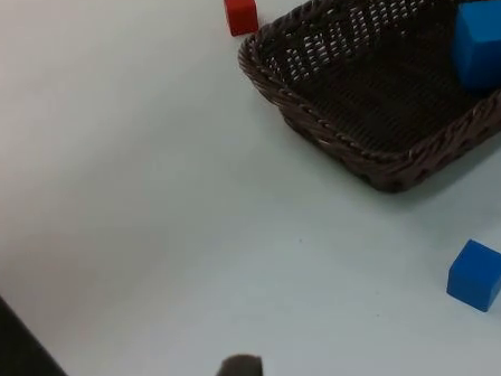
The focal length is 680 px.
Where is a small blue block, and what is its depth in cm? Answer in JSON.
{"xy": [478, 274], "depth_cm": 42.8}
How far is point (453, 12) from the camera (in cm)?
64.4
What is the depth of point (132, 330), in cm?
46.0
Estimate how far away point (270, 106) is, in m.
0.597
